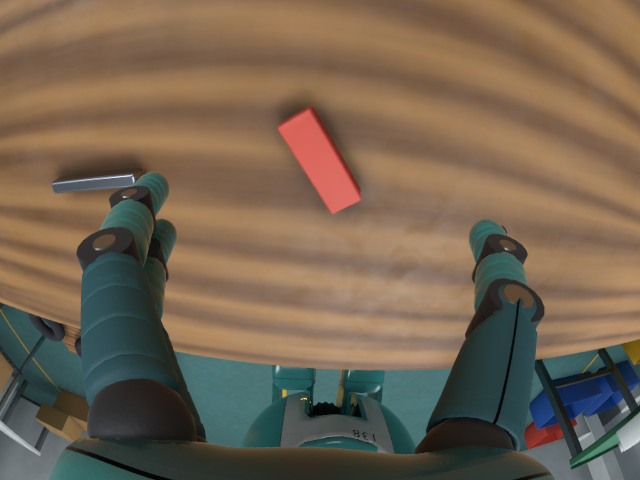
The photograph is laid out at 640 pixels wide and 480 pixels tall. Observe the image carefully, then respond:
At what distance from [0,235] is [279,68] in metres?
0.403

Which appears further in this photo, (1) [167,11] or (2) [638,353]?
(2) [638,353]

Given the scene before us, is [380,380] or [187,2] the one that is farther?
[380,380]

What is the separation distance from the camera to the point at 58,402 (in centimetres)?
218.7

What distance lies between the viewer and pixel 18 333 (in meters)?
1.864

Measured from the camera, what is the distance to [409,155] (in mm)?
203

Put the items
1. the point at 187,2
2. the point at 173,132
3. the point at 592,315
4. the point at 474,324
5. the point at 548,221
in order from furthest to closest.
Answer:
the point at 592,315 > the point at 548,221 > the point at 173,132 > the point at 187,2 > the point at 474,324

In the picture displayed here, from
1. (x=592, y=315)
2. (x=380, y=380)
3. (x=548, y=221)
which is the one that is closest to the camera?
(x=548, y=221)

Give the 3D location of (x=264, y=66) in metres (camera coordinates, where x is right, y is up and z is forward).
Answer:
(-0.035, 0.109, 0.173)

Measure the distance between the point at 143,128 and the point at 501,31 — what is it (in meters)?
0.262

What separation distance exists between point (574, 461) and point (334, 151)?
222.8 cm

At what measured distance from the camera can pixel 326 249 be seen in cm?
24.5

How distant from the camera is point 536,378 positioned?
1.911 metres

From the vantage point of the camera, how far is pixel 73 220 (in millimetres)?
234

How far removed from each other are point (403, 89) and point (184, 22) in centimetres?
15.1

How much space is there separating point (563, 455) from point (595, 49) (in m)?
5.687

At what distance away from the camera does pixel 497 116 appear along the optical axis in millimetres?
183

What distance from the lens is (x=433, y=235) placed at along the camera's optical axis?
0.237m

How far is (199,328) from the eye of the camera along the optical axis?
302mm

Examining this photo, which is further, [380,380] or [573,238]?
[380,380]

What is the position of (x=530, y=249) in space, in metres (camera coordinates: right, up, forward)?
(0.195, -0.009, 0.242)

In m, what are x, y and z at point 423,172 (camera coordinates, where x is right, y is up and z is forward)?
(0.074, 0.048, 0.209)

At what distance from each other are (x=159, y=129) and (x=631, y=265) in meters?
0.530
